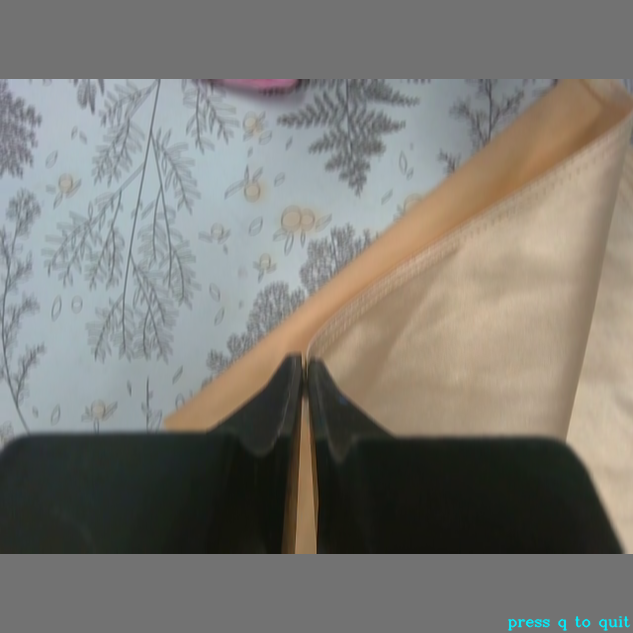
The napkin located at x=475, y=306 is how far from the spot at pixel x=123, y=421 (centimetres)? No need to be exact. 18
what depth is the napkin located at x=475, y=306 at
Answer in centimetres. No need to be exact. 17
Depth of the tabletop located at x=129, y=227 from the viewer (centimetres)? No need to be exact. 20
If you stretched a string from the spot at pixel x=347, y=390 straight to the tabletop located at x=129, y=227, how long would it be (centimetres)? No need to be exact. 14
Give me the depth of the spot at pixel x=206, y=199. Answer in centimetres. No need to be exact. 19
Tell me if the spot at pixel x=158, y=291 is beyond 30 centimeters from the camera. no
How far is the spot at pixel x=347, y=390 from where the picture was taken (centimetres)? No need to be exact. 18
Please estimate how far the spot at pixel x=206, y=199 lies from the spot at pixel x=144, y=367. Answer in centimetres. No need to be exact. 9
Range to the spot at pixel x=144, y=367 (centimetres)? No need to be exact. 20
